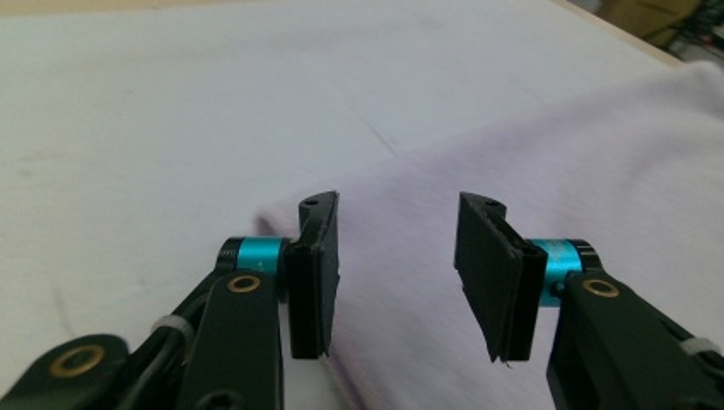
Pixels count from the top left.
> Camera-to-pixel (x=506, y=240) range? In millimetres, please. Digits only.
76
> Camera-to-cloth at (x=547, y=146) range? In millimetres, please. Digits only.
218
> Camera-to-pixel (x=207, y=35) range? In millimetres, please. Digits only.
233
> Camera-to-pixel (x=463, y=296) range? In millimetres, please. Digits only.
139
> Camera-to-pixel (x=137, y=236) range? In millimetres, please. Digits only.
132
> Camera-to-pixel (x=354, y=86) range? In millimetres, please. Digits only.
223
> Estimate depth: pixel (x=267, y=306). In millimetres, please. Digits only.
63
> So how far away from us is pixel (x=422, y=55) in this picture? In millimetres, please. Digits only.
266
